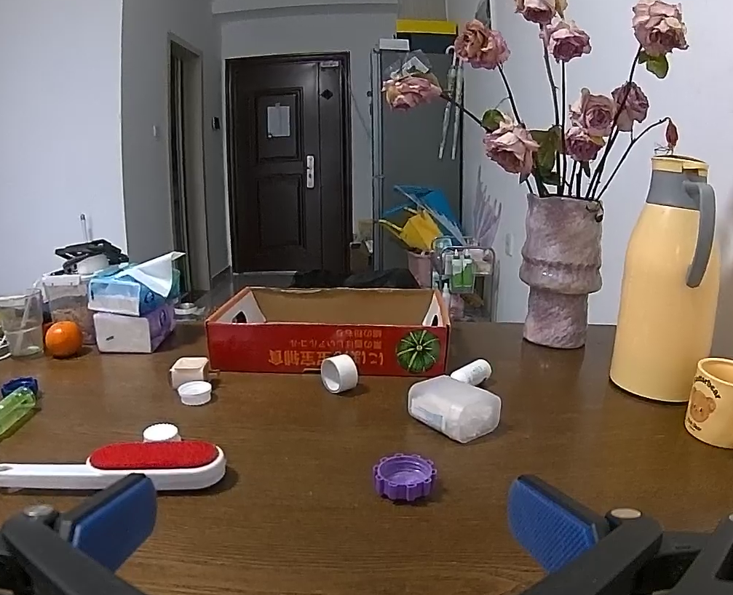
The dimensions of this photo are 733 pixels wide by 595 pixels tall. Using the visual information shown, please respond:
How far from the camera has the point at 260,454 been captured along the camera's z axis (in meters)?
0.511

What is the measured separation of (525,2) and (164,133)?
339.1 centimetres

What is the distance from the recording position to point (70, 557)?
0.065m

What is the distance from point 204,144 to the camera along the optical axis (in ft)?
14.268

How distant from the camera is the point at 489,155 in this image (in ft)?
2.271

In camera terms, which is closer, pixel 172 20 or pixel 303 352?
pixel 303 352

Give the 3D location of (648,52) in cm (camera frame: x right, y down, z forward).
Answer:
(37.0, -33.0, 59.1)

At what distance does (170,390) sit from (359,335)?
255 millimetres

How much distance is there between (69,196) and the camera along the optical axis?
282.7 cm

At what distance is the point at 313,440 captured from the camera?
0.544 meters

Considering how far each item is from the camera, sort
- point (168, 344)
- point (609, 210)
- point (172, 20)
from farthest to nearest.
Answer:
point (172, 20), point (609, 210), point (168, 344)

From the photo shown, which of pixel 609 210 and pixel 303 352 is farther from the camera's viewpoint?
pixel 609 210

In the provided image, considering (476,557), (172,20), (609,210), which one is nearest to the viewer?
(476,557)

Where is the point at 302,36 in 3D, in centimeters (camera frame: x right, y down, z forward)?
(-56.3, -246.1, 465.3)

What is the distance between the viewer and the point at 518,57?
1886mm

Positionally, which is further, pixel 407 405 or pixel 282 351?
pixel 282 351

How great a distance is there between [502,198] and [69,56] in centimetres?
255.3

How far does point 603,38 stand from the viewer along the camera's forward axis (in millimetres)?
1121

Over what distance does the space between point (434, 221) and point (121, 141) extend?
182.7 centimetres

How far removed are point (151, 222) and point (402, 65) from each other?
1.873 m

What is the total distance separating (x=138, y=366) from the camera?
2.455 ft

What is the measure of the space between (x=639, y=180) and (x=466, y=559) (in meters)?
0.953

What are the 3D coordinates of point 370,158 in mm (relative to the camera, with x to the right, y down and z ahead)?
(42, -1294, 4956)
